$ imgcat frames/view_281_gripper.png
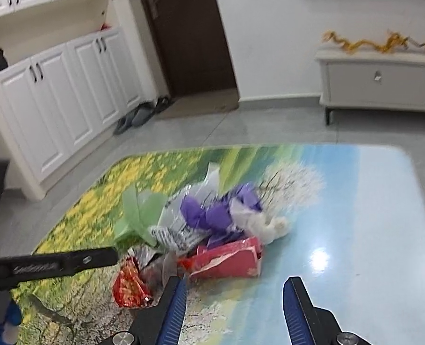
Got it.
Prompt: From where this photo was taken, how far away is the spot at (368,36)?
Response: about 143 centimetres

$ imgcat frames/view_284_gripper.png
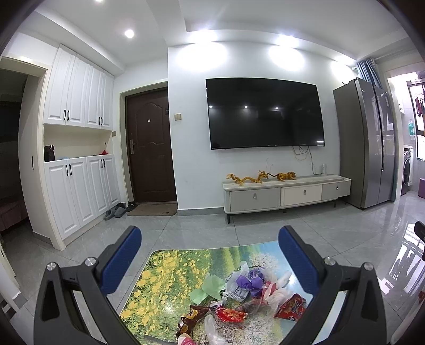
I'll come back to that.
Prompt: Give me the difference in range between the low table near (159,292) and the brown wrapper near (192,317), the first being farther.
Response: about 11 centimetres

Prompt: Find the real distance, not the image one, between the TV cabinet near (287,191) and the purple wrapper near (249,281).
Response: about 158 centimetres

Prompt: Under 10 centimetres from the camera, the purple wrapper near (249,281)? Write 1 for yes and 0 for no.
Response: 0

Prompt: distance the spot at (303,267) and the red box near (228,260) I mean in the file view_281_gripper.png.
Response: about 8 centimetres

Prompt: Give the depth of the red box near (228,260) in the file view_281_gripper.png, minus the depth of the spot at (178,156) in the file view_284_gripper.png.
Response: -172 centimetres

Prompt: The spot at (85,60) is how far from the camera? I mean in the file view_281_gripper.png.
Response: about 215 centimetres

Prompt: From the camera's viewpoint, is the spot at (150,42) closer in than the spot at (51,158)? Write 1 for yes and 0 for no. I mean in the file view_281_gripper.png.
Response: 0

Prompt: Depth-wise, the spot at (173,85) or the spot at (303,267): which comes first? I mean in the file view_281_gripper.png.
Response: the spot at (303,267)

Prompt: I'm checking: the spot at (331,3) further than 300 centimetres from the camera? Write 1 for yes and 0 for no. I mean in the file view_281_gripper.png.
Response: 0

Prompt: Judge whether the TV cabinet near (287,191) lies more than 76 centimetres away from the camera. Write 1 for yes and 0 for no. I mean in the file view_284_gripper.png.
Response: 1

